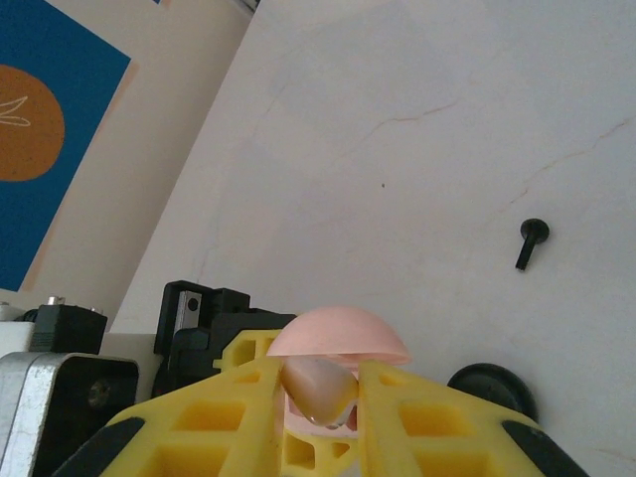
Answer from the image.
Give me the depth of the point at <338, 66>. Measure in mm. 455 mm.
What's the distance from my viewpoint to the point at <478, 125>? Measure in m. 0.297 m.
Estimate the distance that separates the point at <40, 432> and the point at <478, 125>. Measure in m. 0.310 m.
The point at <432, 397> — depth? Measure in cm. 7.2 cm.
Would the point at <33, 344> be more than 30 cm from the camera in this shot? No.
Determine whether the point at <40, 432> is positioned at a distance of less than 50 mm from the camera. No.
